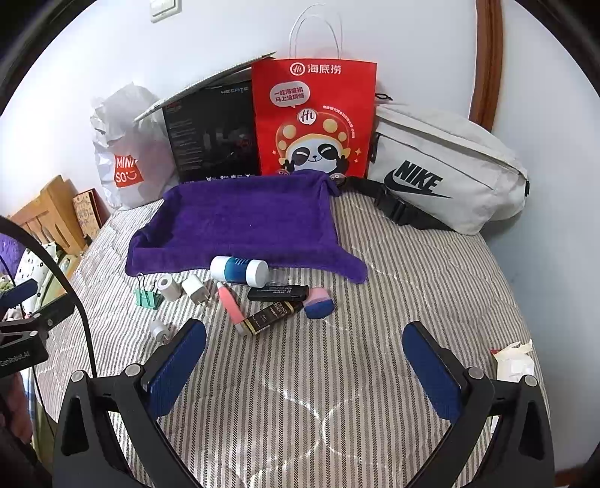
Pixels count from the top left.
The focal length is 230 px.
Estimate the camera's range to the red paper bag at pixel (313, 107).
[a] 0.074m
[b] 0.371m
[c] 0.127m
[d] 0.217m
[b]

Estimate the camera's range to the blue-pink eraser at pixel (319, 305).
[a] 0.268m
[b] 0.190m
[a]

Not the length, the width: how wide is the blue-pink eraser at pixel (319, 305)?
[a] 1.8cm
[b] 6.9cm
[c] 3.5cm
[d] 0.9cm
[c]

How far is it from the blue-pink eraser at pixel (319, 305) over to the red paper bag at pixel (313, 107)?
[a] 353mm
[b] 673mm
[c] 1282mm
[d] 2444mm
[a]

